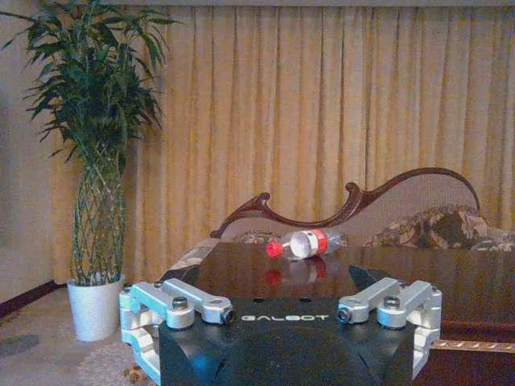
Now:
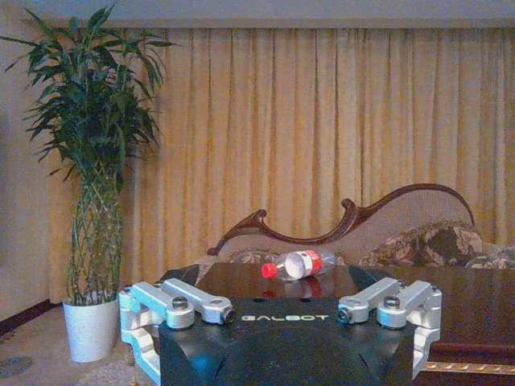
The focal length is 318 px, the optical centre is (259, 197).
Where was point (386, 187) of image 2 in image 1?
[391, 171]
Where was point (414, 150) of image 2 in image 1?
[420, 134]
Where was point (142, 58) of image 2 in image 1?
[144, 36]
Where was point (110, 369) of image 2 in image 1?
[114, 348]
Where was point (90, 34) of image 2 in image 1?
[90, 11]
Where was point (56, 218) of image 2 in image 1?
[59, 199]
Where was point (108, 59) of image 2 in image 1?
[108, 36]
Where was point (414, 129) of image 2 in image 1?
[421, 112]
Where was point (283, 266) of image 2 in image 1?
[289, 245]
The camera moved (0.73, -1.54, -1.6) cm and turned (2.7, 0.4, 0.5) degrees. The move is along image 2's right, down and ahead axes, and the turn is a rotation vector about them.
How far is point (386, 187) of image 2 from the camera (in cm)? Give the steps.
Match in image 1: (391, 171)
Lens distortion: small
Without the rotation = (391, 171) rotated by (-2.7, -0.4, -0.5) degrees = (388, 185)
Disparity in x = 388 - 386 = 2 px, too small to triangulate
Depth by eye: about 258.4 cm
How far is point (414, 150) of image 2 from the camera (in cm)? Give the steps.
Match in image 1: (420, 134)
Lens distortion: small
Without the rotation = (420, 134) rotated by (-2.7, -0.4, -0.5) degrees = (415, 148)
Disparity in y = 148 - 150 = -2 px, too small to triangulate
Depth by eye: about 256.8 cm
